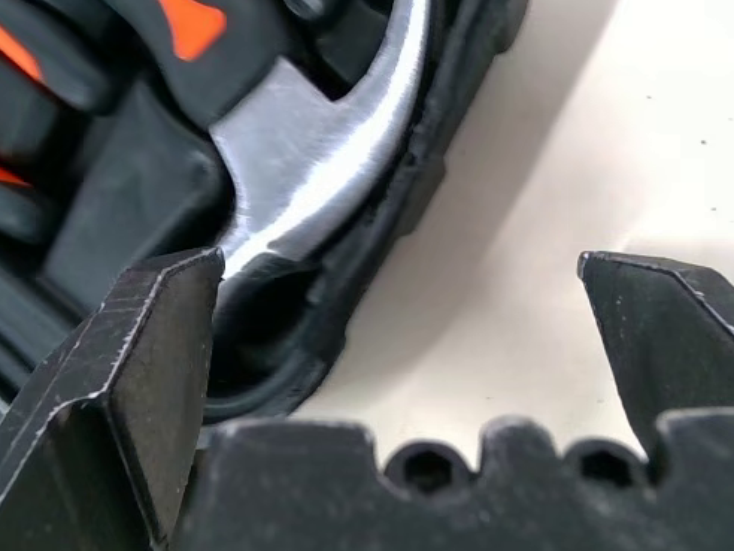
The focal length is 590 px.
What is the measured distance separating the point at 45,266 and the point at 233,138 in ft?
0.21

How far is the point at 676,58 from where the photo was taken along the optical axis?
114 mm

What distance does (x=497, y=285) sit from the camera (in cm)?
12.3

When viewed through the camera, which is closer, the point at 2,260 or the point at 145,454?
the point at 145,454

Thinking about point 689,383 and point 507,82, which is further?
point 507,82

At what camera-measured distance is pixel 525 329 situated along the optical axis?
0.399 ft

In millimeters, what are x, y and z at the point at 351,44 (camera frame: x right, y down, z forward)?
(-3, -49, 122)

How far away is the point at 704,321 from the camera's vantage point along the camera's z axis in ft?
0.24

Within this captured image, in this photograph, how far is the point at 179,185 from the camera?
0.13m

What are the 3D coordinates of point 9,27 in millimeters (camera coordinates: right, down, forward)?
(-88, -61, 140)

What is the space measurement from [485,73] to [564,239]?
0.121 ft

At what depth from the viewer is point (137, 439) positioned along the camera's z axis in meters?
0.06

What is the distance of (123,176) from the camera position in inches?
5.35

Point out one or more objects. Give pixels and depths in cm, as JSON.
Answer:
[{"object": "hammer", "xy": [327, 150], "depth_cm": 11.4}]

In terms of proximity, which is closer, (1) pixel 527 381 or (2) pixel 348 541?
(2) pixel 348 541

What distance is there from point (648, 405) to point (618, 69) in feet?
0.22

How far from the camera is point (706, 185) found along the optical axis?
11.2cm
